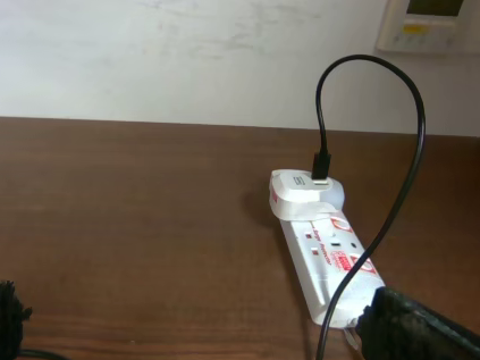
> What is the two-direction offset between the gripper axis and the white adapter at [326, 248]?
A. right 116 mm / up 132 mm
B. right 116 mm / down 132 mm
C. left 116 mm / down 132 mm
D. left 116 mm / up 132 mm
B. right 116 mm / down 132 mm
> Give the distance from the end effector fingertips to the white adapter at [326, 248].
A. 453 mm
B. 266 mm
B. 266 mm
